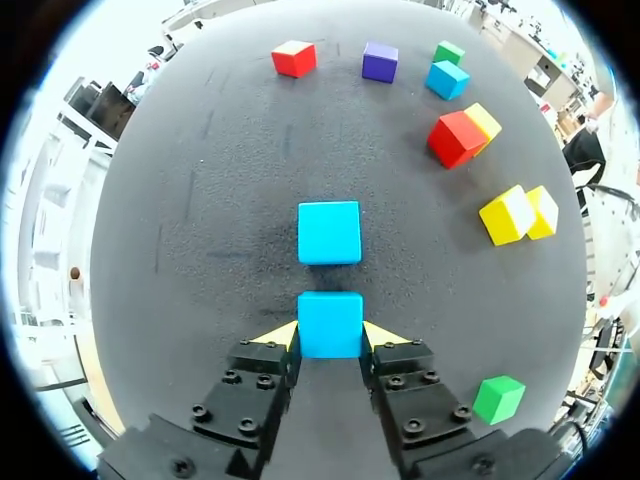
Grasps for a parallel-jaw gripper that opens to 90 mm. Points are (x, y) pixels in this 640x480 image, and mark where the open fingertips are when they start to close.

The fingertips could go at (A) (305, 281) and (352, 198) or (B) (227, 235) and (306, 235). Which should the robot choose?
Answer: A

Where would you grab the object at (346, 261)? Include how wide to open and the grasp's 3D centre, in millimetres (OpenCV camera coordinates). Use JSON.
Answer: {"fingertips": [[286, 239], [375, 238]], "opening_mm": 53, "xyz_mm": [1, -3, 124]}

